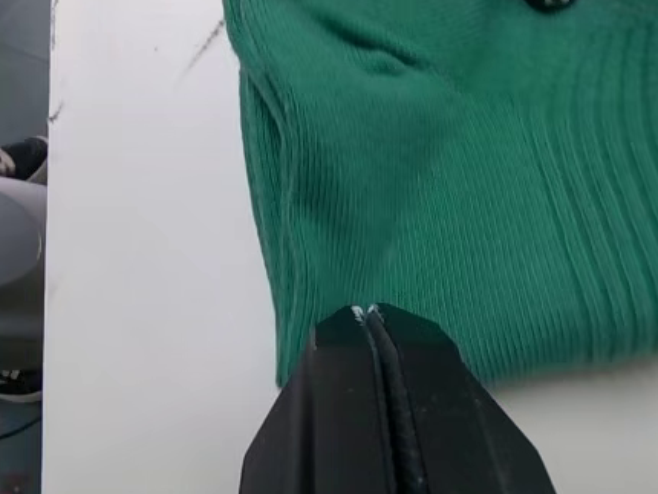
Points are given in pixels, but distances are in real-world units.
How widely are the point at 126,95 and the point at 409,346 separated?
0.123 meters

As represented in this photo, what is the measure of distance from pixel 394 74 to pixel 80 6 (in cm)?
11.0

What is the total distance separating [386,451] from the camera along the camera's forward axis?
0.204ft

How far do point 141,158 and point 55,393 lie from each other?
63 mm

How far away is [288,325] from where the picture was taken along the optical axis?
0.342ft

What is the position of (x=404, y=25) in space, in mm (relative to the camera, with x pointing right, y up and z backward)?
(16, 47, -128)

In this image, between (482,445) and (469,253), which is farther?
(469,253)

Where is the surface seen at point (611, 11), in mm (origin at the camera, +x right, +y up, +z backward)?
(59, 49, -127)

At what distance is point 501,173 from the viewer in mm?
113

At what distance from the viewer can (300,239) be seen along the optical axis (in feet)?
0.342

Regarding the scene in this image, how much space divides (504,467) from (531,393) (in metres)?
0.051

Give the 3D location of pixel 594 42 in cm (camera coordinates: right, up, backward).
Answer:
(5.4, 4.2, -12.4)

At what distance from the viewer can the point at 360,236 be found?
10.8 cm

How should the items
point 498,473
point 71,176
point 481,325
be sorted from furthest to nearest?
point 71,176 > point 481,325 > point 498,473

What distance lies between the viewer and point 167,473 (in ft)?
0.391

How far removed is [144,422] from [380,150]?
7.4cm

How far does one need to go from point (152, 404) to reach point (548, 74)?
0.349ft

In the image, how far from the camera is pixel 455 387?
6.9cm

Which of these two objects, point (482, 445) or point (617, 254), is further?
point (617, 254)

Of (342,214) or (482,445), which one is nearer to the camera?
(482,445)

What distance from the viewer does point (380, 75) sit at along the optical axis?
0.122 metres

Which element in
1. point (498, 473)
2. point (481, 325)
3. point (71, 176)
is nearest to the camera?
point (498, 473)

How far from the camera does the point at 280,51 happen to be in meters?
0.118
